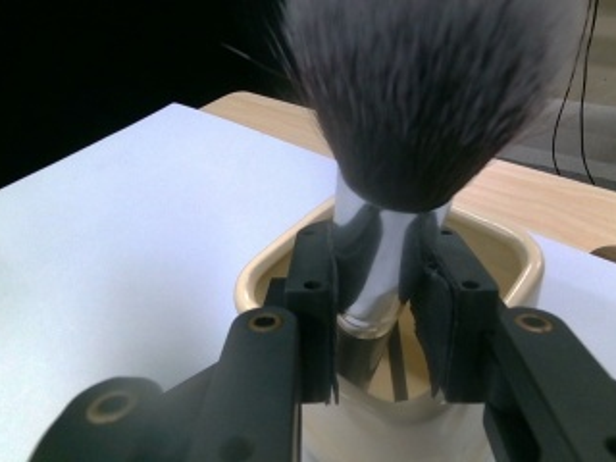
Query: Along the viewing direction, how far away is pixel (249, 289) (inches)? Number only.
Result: 5.5
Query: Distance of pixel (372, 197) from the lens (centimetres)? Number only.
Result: 7.3
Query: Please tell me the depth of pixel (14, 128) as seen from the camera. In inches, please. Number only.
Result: 31.3
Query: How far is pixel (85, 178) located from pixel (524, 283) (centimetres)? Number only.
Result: 46.1
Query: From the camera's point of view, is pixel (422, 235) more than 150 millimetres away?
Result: no
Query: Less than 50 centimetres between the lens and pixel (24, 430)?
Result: yes
